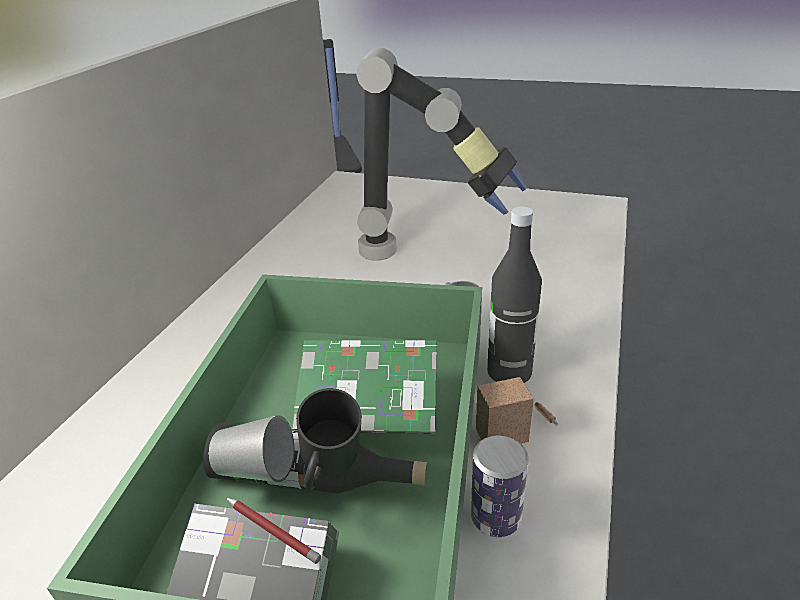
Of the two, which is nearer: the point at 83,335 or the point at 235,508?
the point at 235,508

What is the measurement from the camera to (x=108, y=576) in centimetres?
67.0

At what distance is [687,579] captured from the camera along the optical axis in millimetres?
1339

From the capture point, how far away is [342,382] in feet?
2.804

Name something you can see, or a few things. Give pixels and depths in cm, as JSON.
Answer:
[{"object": "bottle", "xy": [514, 305], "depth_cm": 88.9}, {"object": "cup", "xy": [247, 450], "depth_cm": 71.6}]

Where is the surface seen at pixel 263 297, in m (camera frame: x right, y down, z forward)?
(-0.245, -0.004, 1.059)

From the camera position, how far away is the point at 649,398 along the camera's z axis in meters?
1.815

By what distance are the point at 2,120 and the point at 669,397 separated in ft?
5.872

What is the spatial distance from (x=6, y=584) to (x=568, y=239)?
1.202 metres

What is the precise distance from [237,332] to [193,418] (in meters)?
0.172

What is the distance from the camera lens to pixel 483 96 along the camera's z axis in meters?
4.586

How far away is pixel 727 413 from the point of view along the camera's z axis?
1750mm

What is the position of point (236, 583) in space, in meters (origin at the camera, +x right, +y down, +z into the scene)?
(-0.179, 0.310, 0.643)

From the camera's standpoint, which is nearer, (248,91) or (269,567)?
(269,567)

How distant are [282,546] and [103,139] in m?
0.697

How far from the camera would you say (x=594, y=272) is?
125.7 centimetres

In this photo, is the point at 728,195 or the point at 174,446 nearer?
the point at 174,446

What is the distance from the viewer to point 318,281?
1.050 metres
